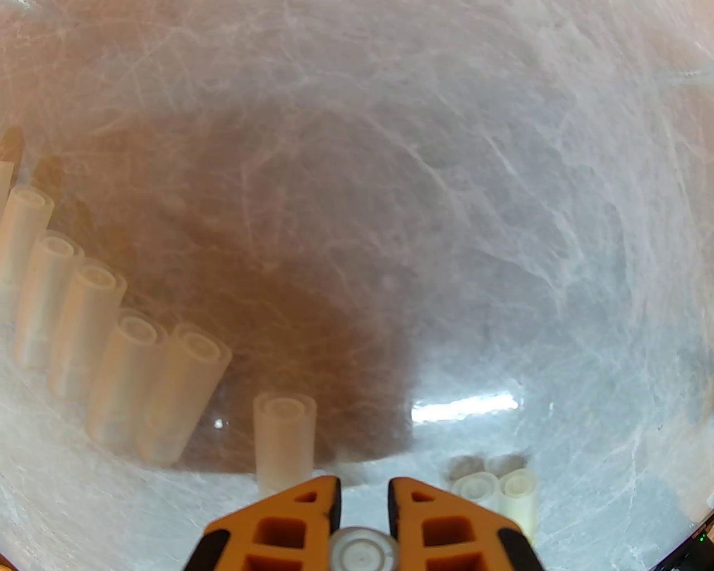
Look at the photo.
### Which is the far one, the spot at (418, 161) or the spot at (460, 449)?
spot at (460, 449)

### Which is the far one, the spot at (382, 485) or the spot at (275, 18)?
spot at (382, 485)

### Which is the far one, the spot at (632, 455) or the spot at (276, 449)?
spot at (632, 455)

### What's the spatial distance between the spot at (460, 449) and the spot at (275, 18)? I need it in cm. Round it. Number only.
13

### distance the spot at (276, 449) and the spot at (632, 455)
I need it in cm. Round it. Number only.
16

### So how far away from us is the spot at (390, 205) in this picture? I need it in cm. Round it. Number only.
9

